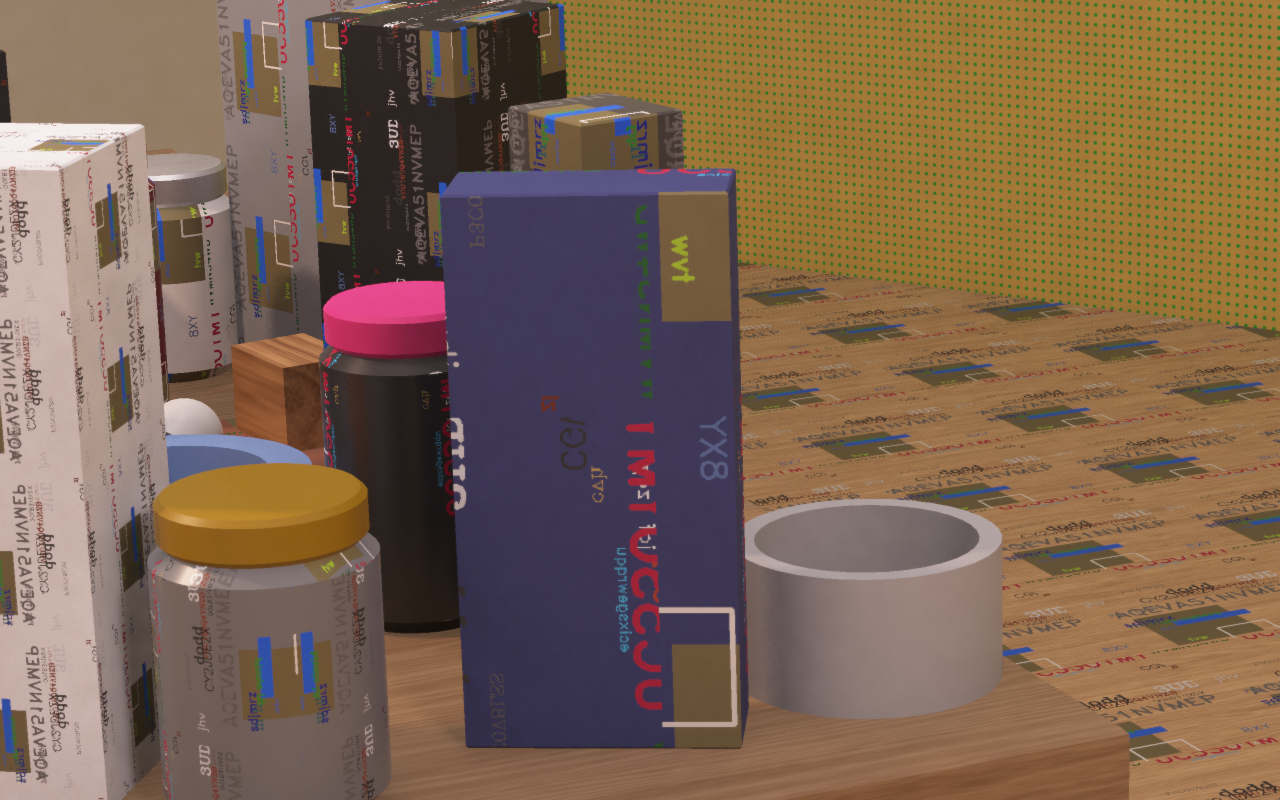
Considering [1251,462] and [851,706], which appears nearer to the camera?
[851,706]

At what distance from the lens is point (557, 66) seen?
1.329 m

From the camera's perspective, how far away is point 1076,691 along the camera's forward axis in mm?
3295

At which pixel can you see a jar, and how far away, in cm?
(269, 636), 101.1 cm

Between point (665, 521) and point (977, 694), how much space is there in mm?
132

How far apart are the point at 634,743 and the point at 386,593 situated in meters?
0.147

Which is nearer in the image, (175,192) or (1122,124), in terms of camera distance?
(175,192)

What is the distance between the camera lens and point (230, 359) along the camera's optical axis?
1576 mm

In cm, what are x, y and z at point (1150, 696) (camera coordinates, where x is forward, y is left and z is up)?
(327.6, -49.2, -28.6)

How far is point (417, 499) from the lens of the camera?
119.3 cm

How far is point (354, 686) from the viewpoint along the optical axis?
1.028 meters

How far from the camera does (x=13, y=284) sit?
1.013 metres

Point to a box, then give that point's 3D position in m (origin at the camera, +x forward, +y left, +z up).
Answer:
[597,457], at (1.069, 0.013, -0.018)

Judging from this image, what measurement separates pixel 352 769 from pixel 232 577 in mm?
73

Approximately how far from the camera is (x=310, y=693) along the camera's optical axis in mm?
1019

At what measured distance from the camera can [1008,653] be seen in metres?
3.408

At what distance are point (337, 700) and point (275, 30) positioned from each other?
55.5cm

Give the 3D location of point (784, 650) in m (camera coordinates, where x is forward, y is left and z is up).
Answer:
(1.119, -0.048, -0.083)

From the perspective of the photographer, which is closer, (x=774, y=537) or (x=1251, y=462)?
(x=774, y=537)
